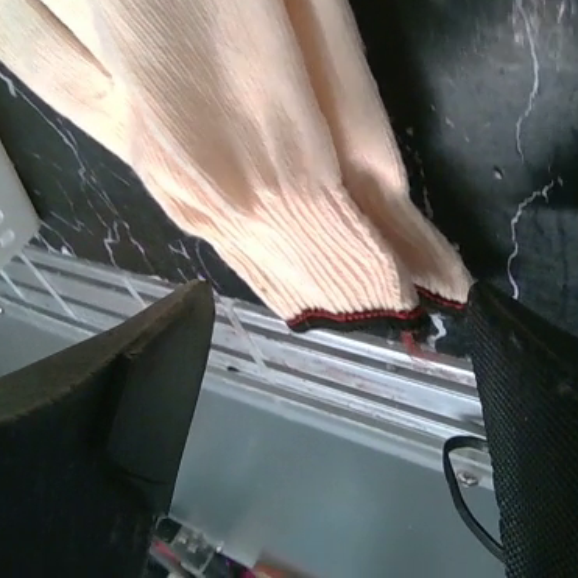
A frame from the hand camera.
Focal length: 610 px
**Question:** In this picture, how far from the camera is the cream knit glove near (164, 0)?
A. 25.9 cm
B. 7.1 cm
C. 13.6 cm
**Answer:** C.

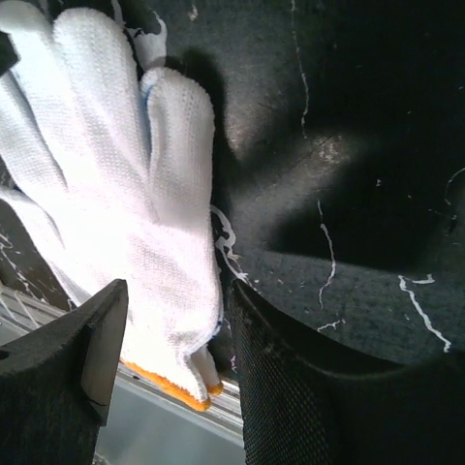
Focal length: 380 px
**Question:** In this picture, how far from the camera is the white glove?
A. 29.9 cm
B. 15.2 cm
**Answer:** B.

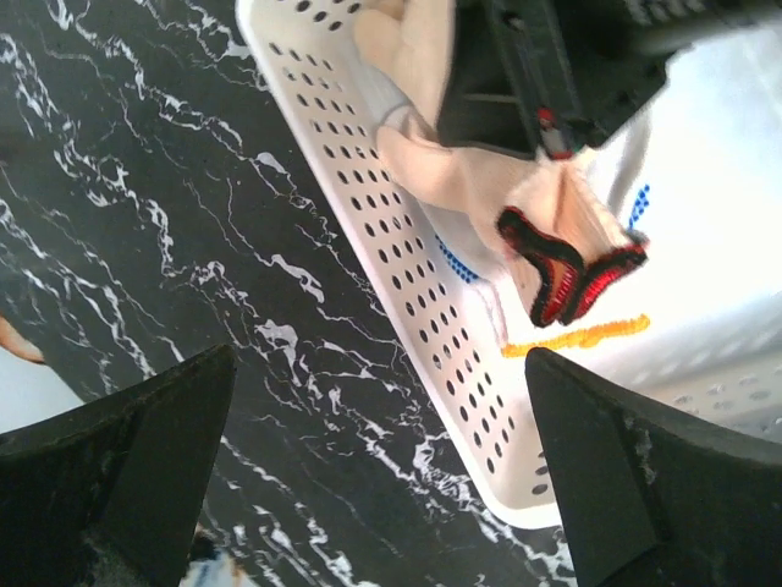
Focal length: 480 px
**Question:** In this picture, how far from the camera is the basket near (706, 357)?
A. 25.1 cm
B. 36.1 cm
C. 12.1 cm
D. 17.4 cm
**Answer:** A.

